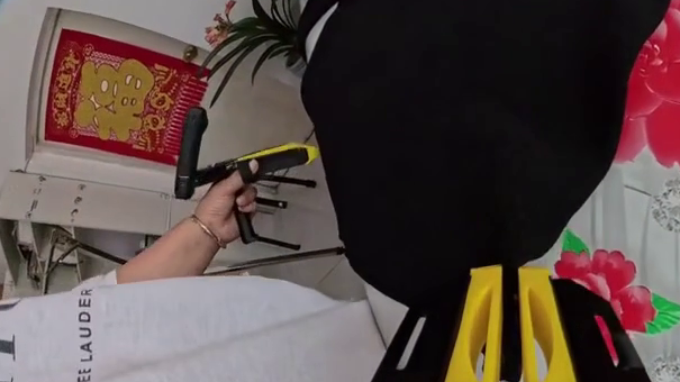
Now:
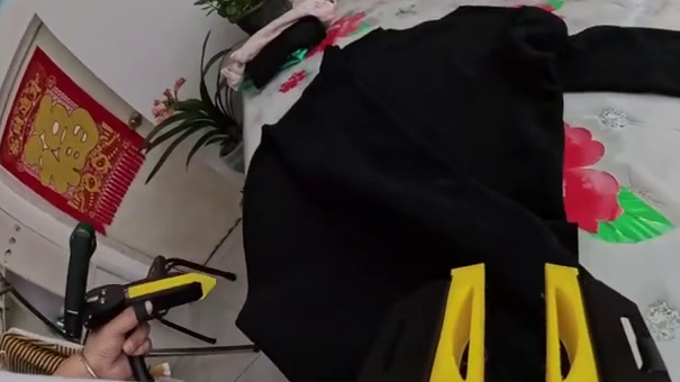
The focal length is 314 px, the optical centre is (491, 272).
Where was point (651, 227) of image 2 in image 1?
out of view
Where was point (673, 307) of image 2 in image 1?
out of view
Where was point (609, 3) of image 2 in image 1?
out of view
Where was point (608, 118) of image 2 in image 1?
out of view
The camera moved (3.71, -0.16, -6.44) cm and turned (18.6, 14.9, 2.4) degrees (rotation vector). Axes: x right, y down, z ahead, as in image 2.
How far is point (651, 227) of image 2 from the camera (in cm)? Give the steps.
In image 1: out of view, so can't triangulate
Depth: about 27.6 cm
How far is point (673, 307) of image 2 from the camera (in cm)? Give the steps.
In image 1: out of view, so can't triangulate
Depth: about 24.7 cm
